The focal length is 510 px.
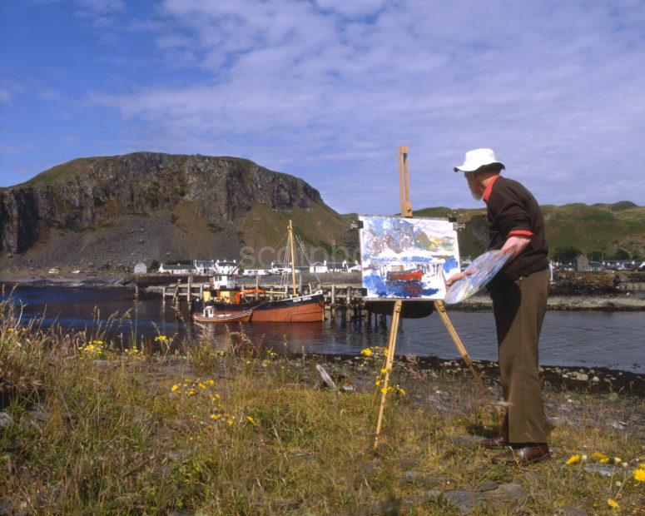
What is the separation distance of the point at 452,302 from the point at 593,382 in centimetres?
1280

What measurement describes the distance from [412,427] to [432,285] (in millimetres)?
1798

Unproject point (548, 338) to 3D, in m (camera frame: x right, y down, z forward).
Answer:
(11.55, 4.10, 26.09)

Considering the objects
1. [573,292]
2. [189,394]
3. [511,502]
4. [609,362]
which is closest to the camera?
[511,502]

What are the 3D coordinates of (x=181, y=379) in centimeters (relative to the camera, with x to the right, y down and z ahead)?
(-176, 151, 635)

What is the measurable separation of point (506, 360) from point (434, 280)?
7.37 feet

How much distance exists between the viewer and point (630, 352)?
21.4 metres

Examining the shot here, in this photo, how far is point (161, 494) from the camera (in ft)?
9.82

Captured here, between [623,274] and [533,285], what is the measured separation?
75.8 metres

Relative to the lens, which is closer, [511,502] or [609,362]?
[511,502]

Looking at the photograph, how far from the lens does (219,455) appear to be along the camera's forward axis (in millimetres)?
3553

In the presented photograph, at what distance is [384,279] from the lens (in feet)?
20.6

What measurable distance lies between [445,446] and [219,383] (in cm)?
333

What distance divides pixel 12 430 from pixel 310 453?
212 centimetres

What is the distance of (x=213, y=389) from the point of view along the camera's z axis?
19.8 ft

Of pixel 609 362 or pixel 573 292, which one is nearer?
pixel 609 362

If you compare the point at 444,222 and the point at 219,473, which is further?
the point at 444,222

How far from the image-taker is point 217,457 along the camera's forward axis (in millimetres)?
3537

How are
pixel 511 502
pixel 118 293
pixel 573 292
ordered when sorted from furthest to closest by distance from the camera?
pixel 118 293 > pixel 573 292 > pixel 511 502

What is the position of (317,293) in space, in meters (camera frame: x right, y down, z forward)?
(-0.37, 2.63, 37.97)

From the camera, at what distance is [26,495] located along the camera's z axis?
2.82 m

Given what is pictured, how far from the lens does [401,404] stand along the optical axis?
6.09m

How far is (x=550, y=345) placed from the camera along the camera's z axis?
23.5 meters
